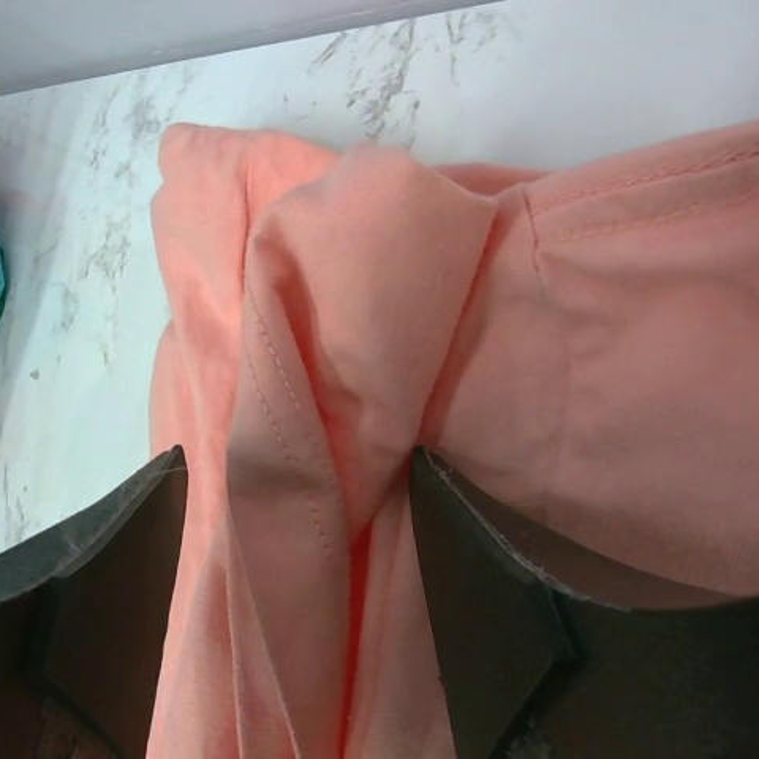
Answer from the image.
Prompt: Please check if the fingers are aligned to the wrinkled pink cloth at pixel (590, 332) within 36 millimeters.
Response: No.

